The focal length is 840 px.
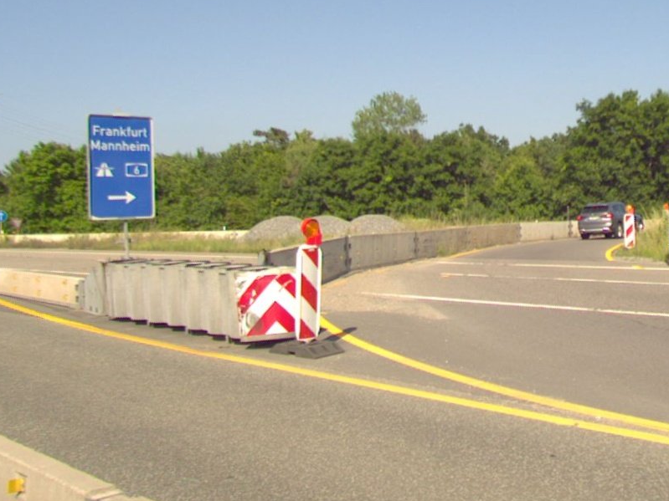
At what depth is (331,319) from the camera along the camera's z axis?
12272 mm

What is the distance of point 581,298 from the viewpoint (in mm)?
12703

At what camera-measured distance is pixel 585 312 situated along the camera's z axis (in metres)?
11.1

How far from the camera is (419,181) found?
217 ft

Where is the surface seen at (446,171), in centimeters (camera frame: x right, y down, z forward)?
(939, -638, 6934)

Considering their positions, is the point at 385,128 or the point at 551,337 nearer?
the point at 551,337

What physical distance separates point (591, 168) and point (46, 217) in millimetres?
50598

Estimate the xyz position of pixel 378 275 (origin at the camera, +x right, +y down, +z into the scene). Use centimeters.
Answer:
(107, 56, 1959)

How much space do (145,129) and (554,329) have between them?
35.4 feet

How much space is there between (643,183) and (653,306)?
5621 centimetres

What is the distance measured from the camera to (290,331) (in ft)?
33.1

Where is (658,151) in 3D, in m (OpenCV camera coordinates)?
(25.15, -7.47, 61.75)

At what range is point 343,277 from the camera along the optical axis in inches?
759

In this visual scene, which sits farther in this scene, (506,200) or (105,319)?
(506,200)

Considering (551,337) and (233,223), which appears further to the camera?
(233,223)

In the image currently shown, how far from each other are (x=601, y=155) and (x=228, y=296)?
58843mm

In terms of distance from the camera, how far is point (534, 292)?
46.2 ft

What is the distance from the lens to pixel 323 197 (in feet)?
232

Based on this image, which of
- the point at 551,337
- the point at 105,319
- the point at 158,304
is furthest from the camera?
the point at 105,319

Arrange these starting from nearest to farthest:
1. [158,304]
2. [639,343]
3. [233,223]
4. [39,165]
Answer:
[639,343]
[158,304]
[233,223]
[39,165]

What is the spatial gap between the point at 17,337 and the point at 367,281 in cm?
744

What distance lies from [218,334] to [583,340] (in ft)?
14.8

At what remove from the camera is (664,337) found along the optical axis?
29.0 ft
